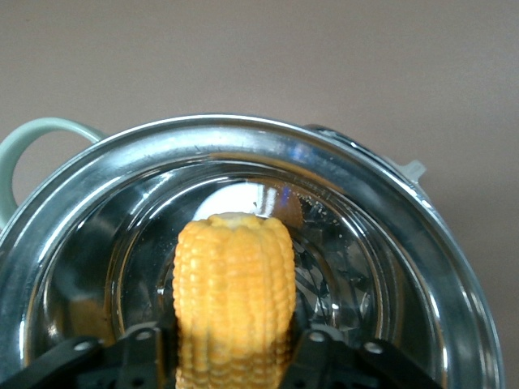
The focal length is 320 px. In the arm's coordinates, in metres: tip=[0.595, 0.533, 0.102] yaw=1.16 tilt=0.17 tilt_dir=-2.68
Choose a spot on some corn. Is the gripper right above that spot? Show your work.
Corn: at (233, 276)
Spot straight below the gripper: (240, 309)
Error right in the picture ≈ 0.005 m, after correcting for the viewing angle (in raw pixels, the point is left of the landing spot)
Error up in the picture ≈ 0.028 m
Picture right, in the arm's axes = (cos(yaw), sin(yaw)) = (cos(1.16), sin(1.16)) = (0.399, 0.917)
Picture up, in the arm's axes = (-sin(yaw), cos(yaw)) = (-0.917, 0.399)
Move = error right × picture right + error up × picture up = 0.005 × (0.399, 0.917) + 0.028 × (-0.917, 0.399) = (-0.024, 0.016) m
Target = tip + move = (0.595, 0.533) + (-0.024, 0.016) = (0.571, 0.549) m
Distance to move = √((-0.024)² + 0.016²) = 0.029 m
Lined up (within 0.02 m)? 0.029 ≥ 0.02, so no
